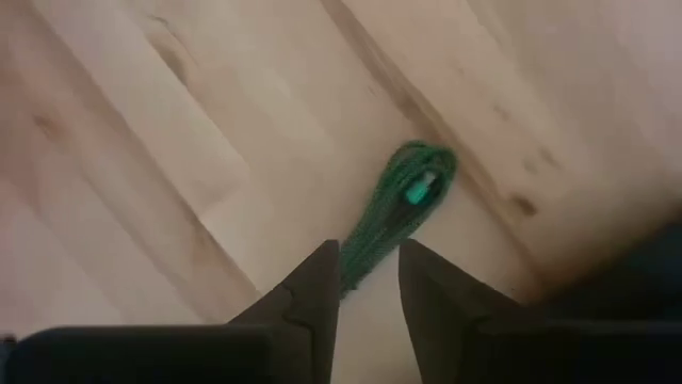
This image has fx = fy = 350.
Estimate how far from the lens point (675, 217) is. 0.163m
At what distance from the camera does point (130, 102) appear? 0.200m
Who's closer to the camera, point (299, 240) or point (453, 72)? point (453, 72)
